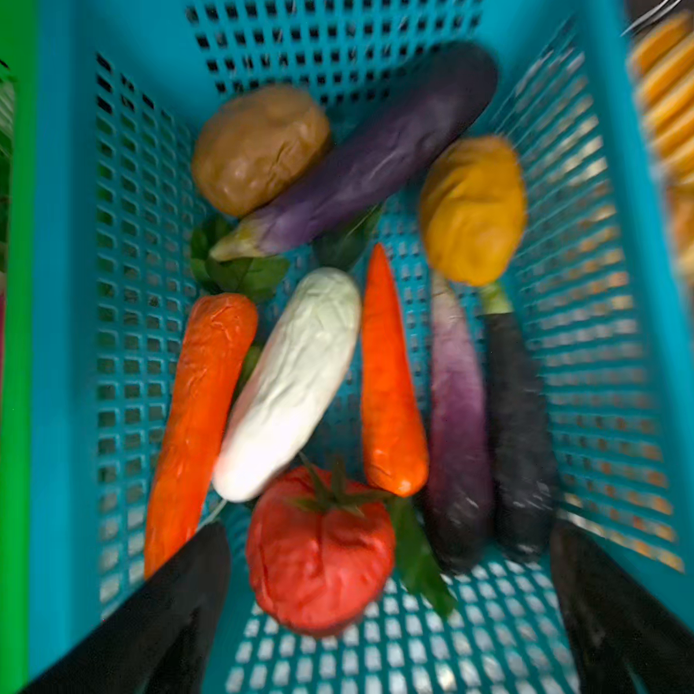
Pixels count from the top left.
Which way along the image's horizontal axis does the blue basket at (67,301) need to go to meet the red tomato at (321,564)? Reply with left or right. Right.
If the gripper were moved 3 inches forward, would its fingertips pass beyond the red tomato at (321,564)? Yes.
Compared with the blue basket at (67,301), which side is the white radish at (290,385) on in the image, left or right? Right.
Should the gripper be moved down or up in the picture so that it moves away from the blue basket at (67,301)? Down.
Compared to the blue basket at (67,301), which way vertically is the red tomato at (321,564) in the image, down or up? Down.
